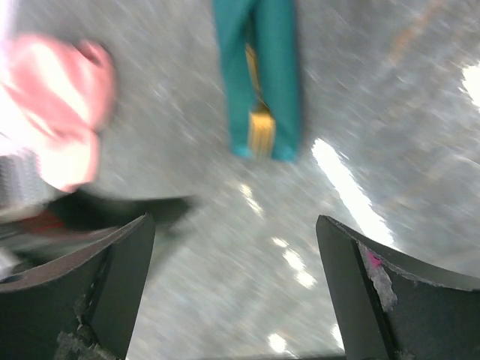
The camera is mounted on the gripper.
Whether the pink cap seen at (56, 105) is to the gripper's right. Reply YES or NO.

NO

What forward advance puts the fingertips level with the napkin seen at (276, 67)?

Close to 17.2 centimetres.

how far in front of the tool tip is the pink cap seen at (56, 105), along the approach

Roughly 25.8 centimetres.

